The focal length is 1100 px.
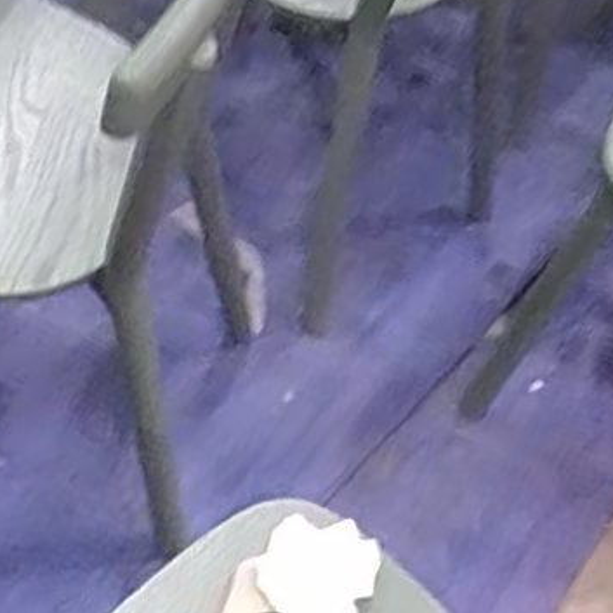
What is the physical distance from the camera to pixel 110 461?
1.44m

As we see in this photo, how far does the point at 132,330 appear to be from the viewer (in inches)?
43.55

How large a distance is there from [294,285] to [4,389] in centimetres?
50.6

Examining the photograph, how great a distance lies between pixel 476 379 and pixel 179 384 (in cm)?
43.2

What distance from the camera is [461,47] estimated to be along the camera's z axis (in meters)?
1.85

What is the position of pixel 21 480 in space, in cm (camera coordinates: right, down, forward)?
(-37.9, 23.0, 143.4)

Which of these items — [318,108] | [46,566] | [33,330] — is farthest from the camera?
[318,108]

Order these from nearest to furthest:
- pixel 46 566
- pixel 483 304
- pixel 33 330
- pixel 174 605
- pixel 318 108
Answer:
1. pixel 174 605
2. pixel 46 566
3. pixel 33 330
4. pixel 483 304
5. pixel 318 108

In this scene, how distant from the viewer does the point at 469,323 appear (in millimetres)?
1679

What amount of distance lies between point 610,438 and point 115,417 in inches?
27.05

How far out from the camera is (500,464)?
1.50 meters

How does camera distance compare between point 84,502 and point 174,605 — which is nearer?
point 174,605

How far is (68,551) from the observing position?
1381 millimetres

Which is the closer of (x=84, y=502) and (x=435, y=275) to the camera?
(x=84, y=502)

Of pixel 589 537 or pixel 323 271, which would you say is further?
pixel 323 271

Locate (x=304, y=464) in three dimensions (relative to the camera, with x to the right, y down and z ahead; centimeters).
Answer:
(-0.2, 22.5, 155.4)

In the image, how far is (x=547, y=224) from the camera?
5.757 feet

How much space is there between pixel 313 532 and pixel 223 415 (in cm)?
69.9

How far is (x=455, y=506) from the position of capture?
1492mm

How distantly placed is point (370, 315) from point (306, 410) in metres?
0.20

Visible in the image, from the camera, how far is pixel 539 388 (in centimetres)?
159.9

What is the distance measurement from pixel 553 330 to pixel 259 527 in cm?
87.6

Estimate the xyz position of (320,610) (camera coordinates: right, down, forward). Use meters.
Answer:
(0.012, 0.242, 0.855)
